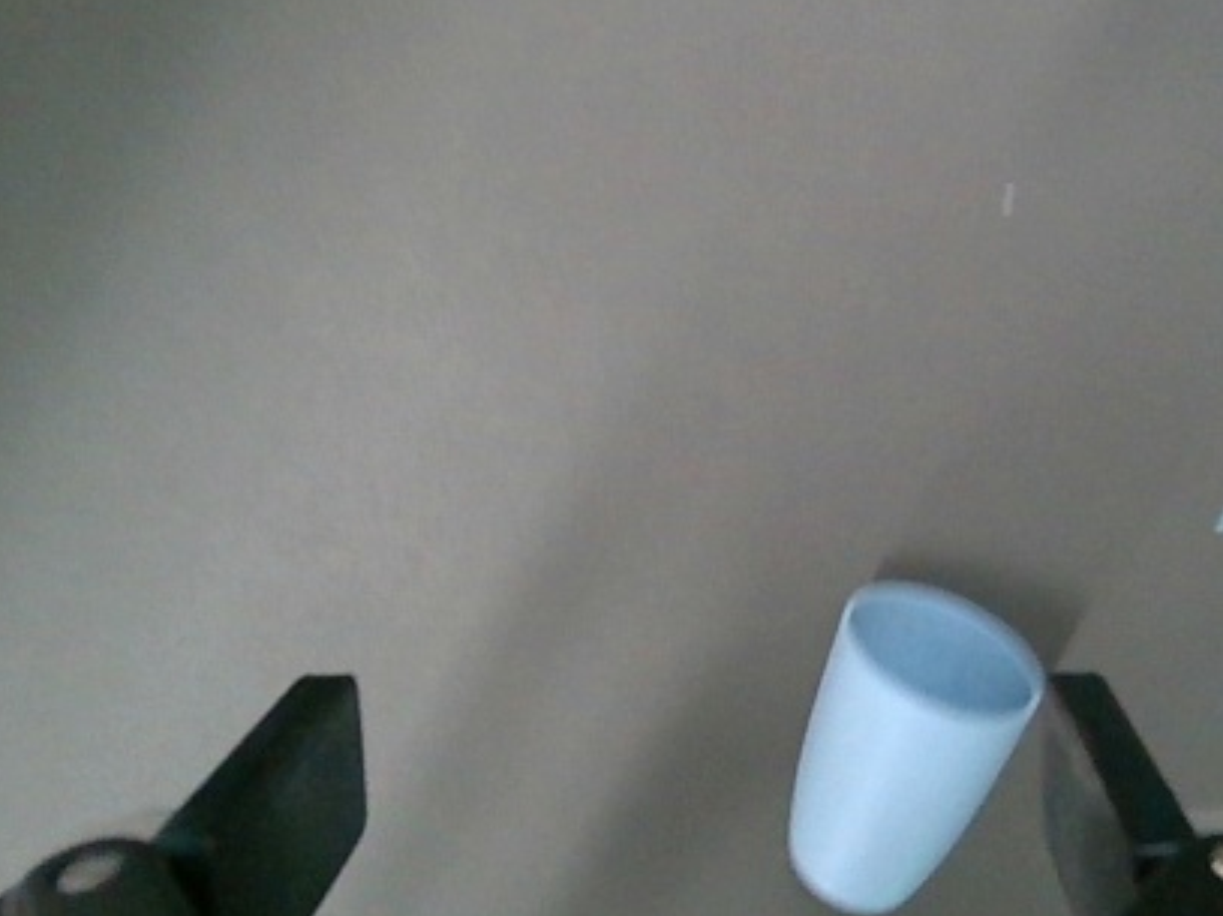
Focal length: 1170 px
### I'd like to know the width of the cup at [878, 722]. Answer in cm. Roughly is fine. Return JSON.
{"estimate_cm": 7}

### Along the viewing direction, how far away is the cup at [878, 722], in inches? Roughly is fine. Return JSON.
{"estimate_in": 16}

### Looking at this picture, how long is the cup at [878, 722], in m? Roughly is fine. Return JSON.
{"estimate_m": 0.12}

